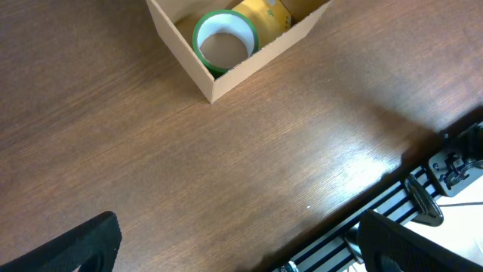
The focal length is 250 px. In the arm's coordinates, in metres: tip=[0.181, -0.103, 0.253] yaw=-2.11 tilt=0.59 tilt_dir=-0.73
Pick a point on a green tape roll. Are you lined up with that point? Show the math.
Green tape roll: pixel (225, 21)
Going straight down, the gripper lands at: (218, 181)
Error right in the picture ≈ 0.003 m
Error up in the picture ≈ 0.224 m
Picture right, in the arm's axes = (cos(yaw), sin(yaw)) = (cos(-2.11), sin(-2.11)) = (-0.513, -0.858)
Picture up, in the arm's axes = (-sin(yaw), cos(yaw)) = (0.858, -0.513)
Move = error right · picture right + error up · picture up = 0.003 · (-0.513, -0.858) + 0.224 · (0.858, -0.513) = (0.191, -0.117) m
Target = tip + move = (0.181, -0.103) + (0.191, -0.117) = (0.372, -0.220) m
Length of the move = √(0.191² + (-0.117)²) = 0.224 m
Lined up (within 0.02 m)? 0.224 ≥ 0.02, so no
